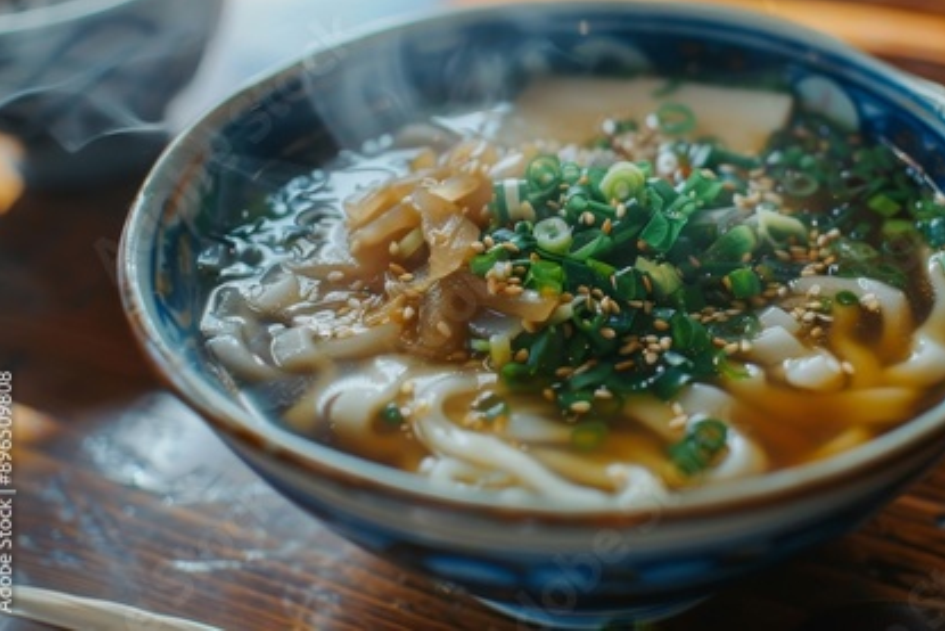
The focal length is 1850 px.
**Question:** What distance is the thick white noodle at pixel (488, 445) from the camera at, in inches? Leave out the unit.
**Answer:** 14.4

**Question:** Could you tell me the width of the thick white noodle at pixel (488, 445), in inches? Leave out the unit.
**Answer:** 0.3

